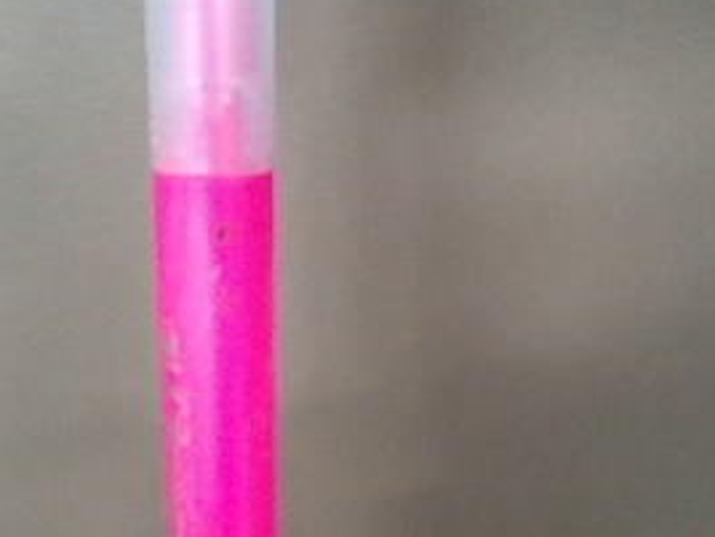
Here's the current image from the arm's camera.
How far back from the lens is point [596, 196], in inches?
about 7.1 inches

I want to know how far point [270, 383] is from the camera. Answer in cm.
about 13.0 centimeters

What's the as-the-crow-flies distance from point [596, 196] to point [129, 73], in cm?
about 8.2 centimeters

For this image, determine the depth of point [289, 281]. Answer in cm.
about 18.8 centimeters

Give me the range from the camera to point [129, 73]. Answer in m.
about 0.177 meters

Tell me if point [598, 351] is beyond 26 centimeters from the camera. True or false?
false

